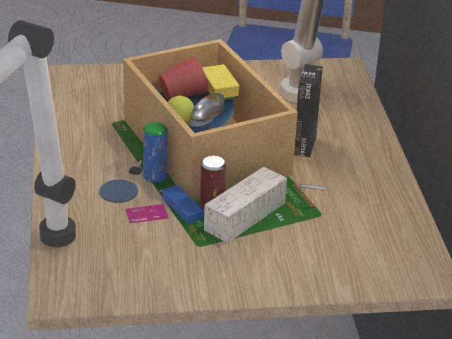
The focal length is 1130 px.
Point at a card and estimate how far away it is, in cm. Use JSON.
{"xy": [146, 213], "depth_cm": 245.8}
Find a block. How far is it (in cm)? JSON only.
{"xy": [183, 204], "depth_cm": 245.1}
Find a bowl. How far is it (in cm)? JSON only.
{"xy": [208, 107], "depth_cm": 260.8}
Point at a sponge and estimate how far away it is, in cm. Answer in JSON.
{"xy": [221, 82], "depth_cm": 266.8}
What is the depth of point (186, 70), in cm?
264.9
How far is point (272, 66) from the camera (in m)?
3.030
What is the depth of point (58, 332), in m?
3.429
